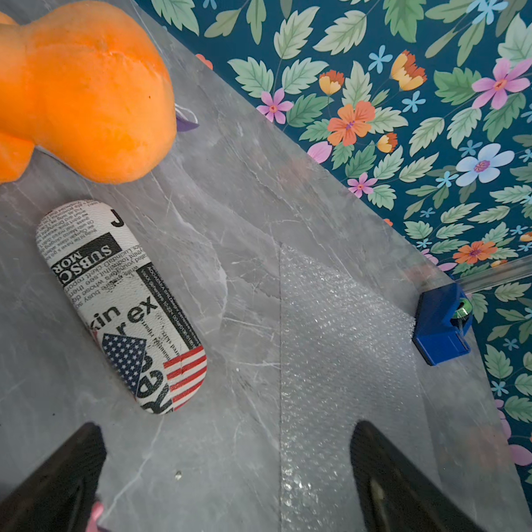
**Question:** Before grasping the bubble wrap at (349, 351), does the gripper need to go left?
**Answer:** Nope

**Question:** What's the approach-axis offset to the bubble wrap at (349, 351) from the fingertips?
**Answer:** 24.0 centimeters

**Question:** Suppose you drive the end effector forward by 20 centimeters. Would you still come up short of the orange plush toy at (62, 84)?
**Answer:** Nope

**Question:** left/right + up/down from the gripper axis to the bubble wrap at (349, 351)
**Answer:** Right 15.1 centimeters, down 18.2 centimeters

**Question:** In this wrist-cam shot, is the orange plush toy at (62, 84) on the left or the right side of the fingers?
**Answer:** Left

